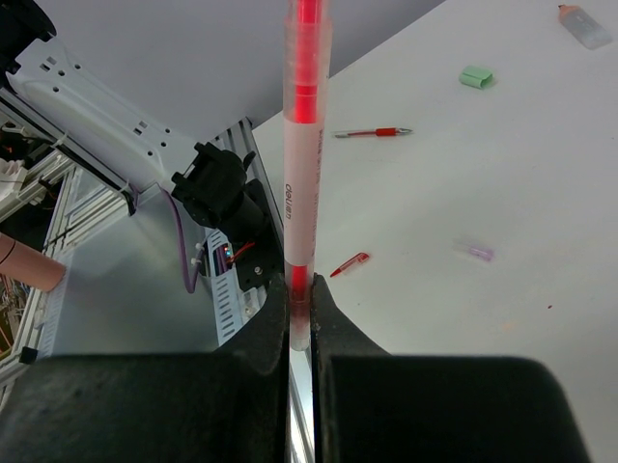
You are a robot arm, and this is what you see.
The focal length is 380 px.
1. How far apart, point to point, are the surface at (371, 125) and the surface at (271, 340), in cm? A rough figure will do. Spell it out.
Fifty-three centimetres.
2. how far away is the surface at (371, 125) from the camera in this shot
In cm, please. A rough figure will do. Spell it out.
Fifty-seven centimetres.
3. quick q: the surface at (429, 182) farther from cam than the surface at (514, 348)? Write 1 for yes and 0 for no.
1
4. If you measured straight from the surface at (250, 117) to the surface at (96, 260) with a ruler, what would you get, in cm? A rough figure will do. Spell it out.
Forty-two centimetres.
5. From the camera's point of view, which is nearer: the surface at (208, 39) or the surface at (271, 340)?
The surface at (271, 340).
